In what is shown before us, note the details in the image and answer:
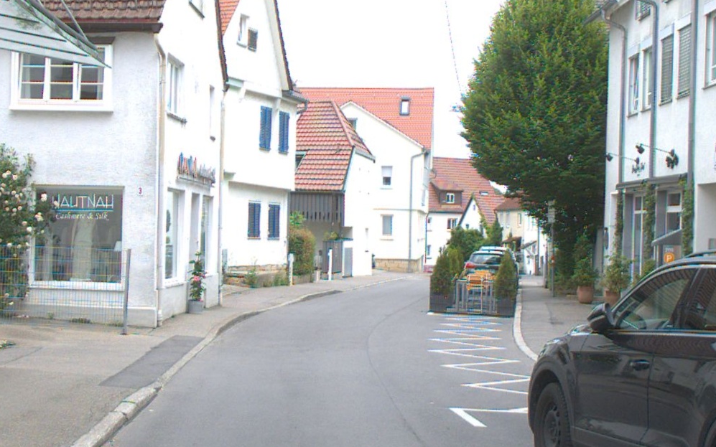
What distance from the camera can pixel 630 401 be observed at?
6934mm

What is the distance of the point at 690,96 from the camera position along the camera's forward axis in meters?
26.4

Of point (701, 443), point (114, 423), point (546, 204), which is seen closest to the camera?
point (701, 443)

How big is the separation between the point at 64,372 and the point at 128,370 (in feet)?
3.00

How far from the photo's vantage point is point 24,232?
1941 cm

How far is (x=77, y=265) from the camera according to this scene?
67.9 ft

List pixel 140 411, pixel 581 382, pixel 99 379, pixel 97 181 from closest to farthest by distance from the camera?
pixel 581 382 → pixel 140 411 → pixel 99 379 → pixel 97 181

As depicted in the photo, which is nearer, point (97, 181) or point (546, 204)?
point (97, 181)

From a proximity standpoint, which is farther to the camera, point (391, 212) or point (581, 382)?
point (391, 212)

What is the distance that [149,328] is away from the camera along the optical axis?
64.1ft

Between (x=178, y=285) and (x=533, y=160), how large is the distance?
16.1 m

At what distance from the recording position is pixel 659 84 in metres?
28.8

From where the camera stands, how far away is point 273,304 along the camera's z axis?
29.0 metres

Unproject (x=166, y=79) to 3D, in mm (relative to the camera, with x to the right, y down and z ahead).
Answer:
(-3310, -2379, 19921)

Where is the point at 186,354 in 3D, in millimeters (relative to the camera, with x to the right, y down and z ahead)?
(-2413, 1766, 16173)

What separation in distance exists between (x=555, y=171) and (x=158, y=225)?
57.2ft

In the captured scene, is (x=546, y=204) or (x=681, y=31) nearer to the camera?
(x=681, y=31)

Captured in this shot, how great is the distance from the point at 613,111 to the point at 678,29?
6119mm

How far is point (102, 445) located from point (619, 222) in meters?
24.8

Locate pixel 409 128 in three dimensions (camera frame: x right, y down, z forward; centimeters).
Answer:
(346, -611, 7891)

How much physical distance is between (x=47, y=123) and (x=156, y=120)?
1924 mm

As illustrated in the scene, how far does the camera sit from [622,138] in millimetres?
32247

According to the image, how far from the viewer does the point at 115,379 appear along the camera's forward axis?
1276cm
